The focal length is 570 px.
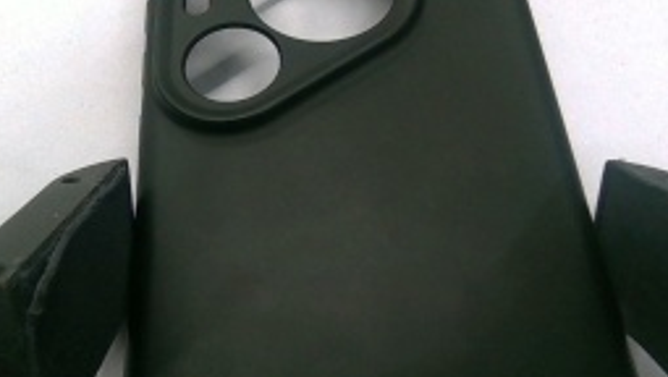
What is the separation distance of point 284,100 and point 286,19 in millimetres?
40

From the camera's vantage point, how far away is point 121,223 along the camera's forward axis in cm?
8.3

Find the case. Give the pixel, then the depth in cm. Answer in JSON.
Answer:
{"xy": [365, 226], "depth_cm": 8.5}

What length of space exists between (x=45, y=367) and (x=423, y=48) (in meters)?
0.074

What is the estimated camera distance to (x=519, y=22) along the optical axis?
10.0cm

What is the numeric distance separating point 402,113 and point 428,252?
0.023m

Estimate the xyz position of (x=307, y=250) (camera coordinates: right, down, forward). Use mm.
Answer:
(-4, 9, 84)

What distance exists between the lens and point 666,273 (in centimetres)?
7.8

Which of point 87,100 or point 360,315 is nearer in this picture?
point 360,315

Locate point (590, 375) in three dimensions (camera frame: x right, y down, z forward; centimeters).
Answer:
(3.4, 2.5, 7.7)

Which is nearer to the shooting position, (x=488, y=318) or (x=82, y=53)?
(x=488, y=318)

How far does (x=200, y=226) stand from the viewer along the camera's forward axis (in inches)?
3.36

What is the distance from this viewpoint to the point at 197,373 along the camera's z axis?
0.077 m

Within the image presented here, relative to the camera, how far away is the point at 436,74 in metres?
0.095

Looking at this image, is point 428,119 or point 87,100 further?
point 87,100

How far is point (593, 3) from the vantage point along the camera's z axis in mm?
130

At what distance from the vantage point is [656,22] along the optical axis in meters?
0.128

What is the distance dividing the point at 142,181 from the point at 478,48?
0.060 meters
